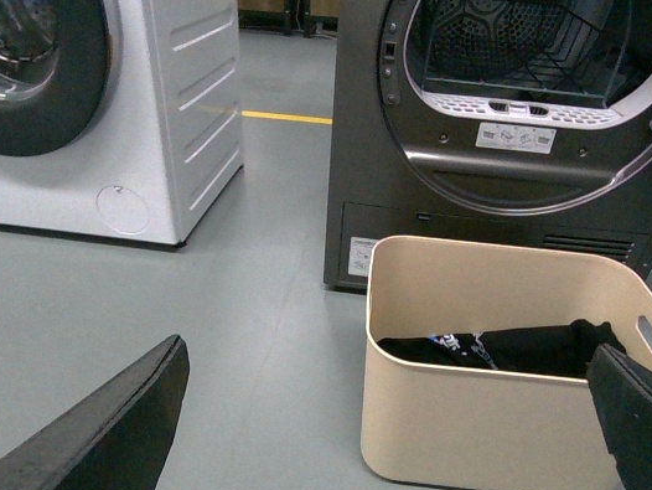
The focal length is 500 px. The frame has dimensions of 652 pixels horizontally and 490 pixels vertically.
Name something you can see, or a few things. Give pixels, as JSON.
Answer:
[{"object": "hamper", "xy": [490, 427]}]

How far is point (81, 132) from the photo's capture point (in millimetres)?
926

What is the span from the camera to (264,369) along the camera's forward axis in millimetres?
807

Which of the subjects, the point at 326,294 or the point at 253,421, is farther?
the point at 326,294

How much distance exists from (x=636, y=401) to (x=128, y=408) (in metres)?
0.09

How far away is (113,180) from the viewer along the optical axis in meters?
0.99

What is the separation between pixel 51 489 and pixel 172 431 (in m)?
0.03

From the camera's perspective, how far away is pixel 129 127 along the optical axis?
945 mm

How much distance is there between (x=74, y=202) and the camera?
1038 mm

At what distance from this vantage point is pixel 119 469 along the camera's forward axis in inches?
2.97

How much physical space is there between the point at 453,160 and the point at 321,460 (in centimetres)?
50.1

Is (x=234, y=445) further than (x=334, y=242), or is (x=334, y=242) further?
(x=334, y=242)

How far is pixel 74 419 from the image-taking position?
73 millimetres

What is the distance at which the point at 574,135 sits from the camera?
78.0 cm

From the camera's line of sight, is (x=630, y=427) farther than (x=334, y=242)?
No

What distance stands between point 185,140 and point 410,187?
1.606 ft

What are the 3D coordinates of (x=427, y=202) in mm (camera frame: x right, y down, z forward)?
(172, -71, 842)

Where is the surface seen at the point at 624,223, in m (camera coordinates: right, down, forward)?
(0.501, -0.036, 0.815)
